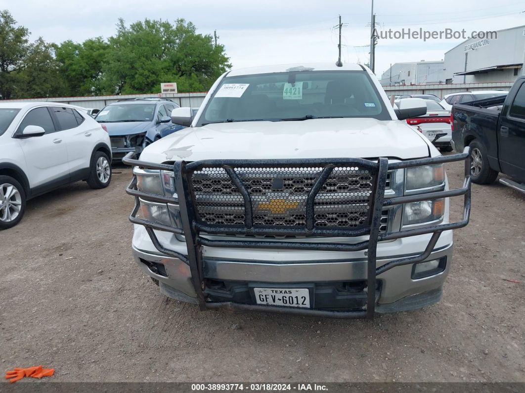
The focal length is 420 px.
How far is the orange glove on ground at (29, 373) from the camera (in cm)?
263.7
